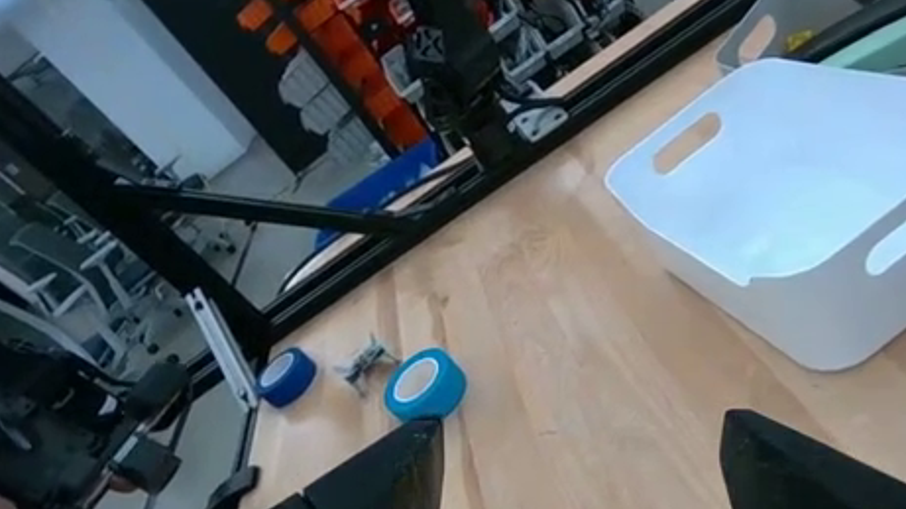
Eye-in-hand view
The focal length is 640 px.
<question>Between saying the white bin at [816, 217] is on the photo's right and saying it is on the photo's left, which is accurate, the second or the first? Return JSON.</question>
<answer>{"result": "the first"}</answer>
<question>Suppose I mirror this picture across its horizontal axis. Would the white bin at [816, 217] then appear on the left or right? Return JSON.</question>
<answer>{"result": "right"}</answer>
